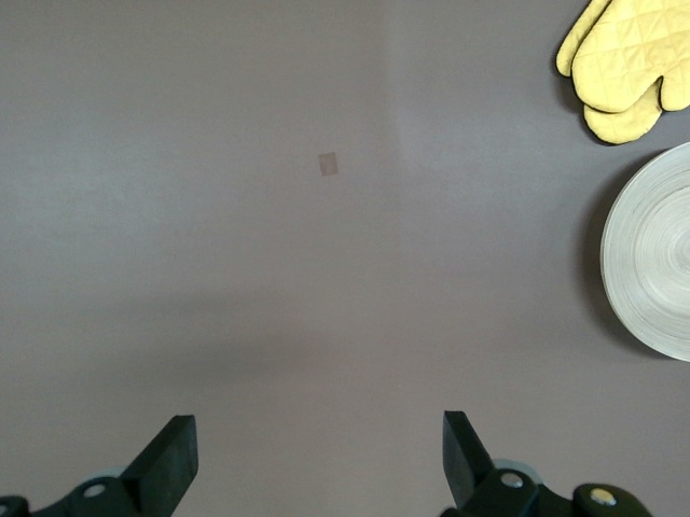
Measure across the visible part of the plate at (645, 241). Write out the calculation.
True span ≈ 23.7 cm
Edges: (645, 166), (645, 343)
Span in the image = 343 - 166 = 177 px
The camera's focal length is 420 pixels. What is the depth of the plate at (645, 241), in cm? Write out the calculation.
Distance from the camera = focal length * true span / span in the image = 420 * 23.7 / 177 = 56.2 cm
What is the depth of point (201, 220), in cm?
58.6
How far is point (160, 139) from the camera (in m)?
0.575
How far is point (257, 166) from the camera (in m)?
0.577
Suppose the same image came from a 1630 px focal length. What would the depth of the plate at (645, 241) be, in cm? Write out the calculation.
Distance from the camera = focal length * true span / span in the image = 1630 * 23.7 / 177 = 218.3 cm
